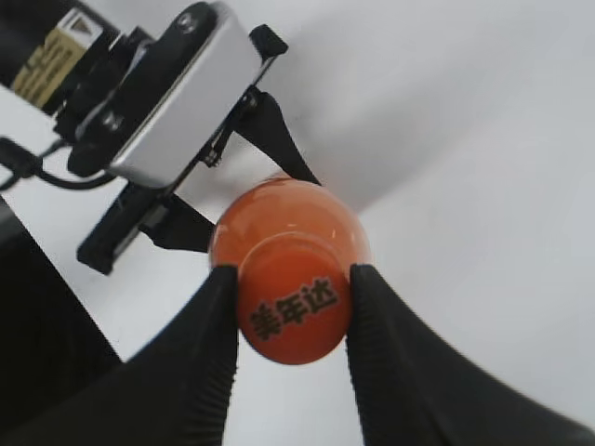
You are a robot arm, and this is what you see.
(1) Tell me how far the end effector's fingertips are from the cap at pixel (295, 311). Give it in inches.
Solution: Approximately 0.4 inches
